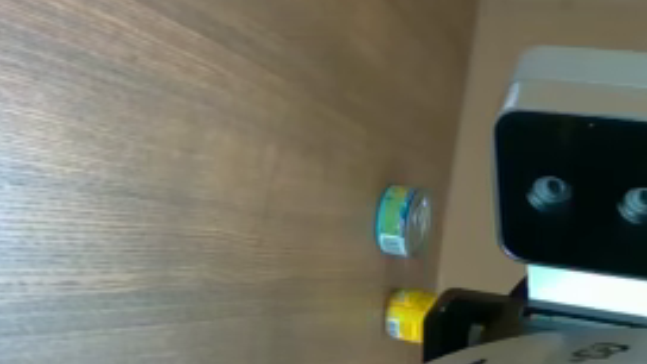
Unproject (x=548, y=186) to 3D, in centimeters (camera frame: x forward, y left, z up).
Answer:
(14.9, -4.5, -0.1)

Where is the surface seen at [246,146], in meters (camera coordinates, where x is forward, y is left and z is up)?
(0.525, 0.049, 0.023)

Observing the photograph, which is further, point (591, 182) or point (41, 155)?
point (41, 155)

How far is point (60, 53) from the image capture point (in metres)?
0.38

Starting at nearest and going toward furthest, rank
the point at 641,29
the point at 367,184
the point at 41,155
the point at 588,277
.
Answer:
the point at 588,277 → the point at 41,155 → the point at 367,184 → the point at 641,29

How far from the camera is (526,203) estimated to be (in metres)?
0.15

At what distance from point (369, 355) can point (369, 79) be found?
28.4 centimetres

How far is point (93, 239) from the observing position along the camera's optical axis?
1.345 feet

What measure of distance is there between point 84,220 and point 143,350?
0.315ft

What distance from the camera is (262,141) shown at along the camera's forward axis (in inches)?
21.39

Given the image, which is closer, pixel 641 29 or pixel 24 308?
pixel 24 308

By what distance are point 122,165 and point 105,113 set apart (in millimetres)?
30

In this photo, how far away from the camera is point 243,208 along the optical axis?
0.54m

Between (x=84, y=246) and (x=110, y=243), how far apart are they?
0.063 feet

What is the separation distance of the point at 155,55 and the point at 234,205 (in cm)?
12.6

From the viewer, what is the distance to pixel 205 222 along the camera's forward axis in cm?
49.7

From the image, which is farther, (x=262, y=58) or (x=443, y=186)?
(x=443, y=186)

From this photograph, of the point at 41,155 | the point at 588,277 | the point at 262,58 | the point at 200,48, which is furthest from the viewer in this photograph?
the point at 262,58

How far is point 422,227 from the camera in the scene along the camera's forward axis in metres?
0.79

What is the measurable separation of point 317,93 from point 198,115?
6.00 inches

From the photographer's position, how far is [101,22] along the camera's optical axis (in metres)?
0.40

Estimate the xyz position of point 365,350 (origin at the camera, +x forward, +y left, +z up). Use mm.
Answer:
(779, -44, -171)

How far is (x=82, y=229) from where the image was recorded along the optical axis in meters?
0.40
